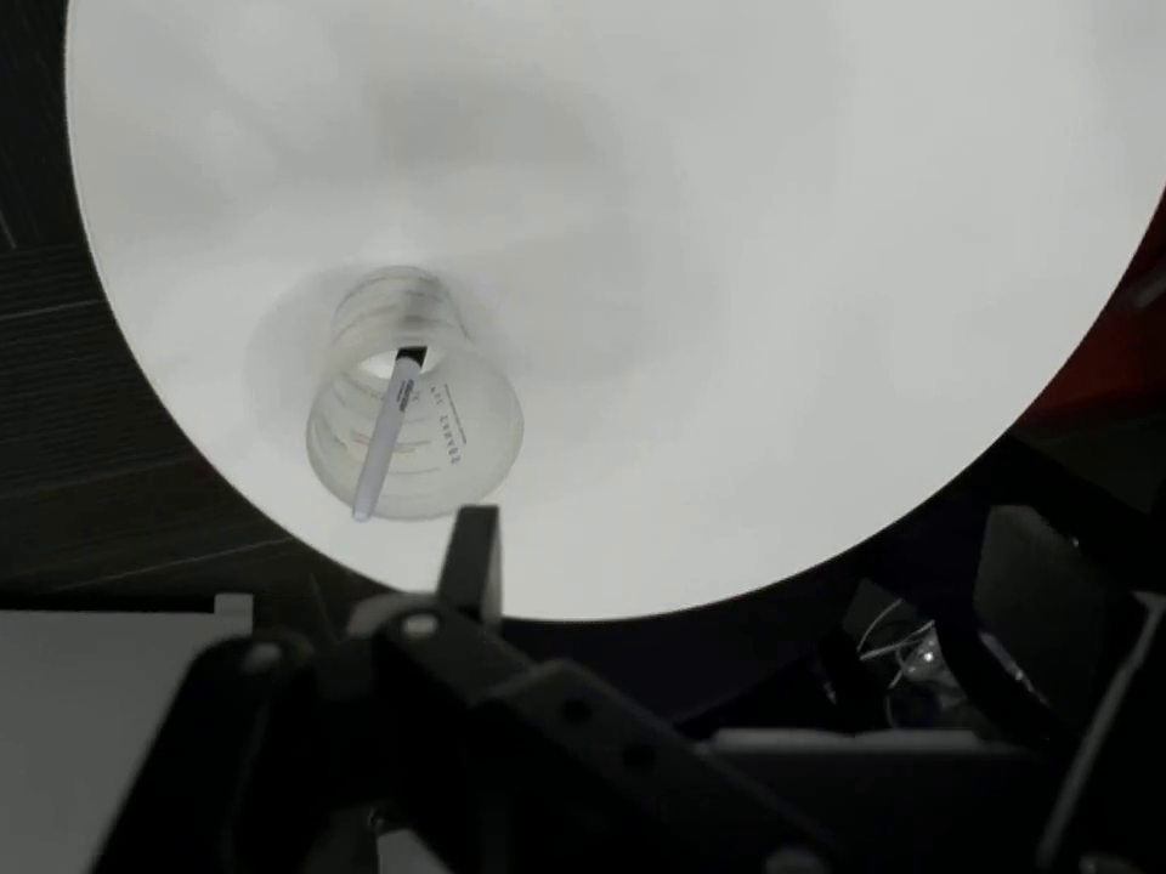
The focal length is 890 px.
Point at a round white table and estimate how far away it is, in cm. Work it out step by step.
Position in the image: (758, 302)
Edges: (113, 310), (1099, 310)
Size in pixels = 1099 - 113 = 986 px
Actual size ≈ 58.5 cm
Depth = focal length · actual size / size in pixels = 890 · 58.5 / 986 = 52.8 cm
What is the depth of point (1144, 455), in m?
2.019
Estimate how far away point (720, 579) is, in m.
0.642
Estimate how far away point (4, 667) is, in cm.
116.7
